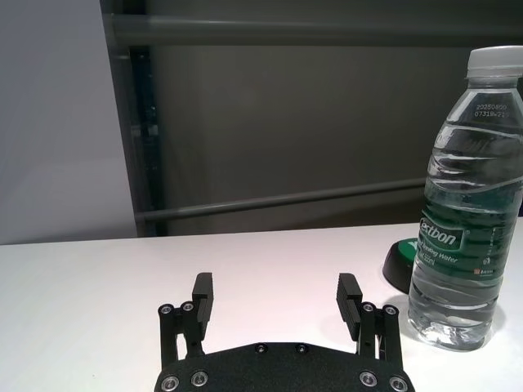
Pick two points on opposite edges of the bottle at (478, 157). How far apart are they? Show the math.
Actual size ≈ 22.8 cm
Opposite edges: (450, 347), (495, 47)
Size in pixels = sqrt((495 - 450)^2 + (347 - 47)^2) = 303 px
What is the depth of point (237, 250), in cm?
43.1
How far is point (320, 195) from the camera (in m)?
0.789
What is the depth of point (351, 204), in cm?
101.9
